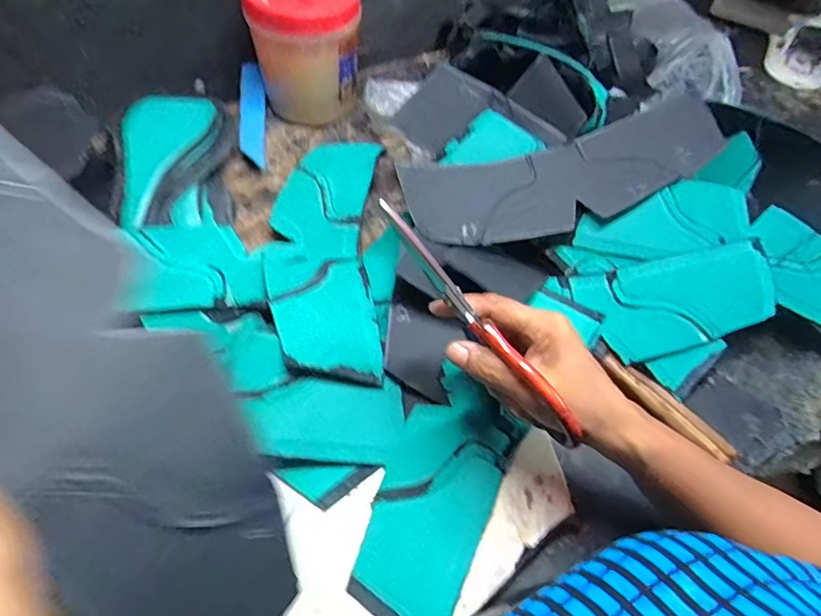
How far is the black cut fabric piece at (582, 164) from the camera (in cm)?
46.6
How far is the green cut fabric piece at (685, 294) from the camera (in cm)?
45.1
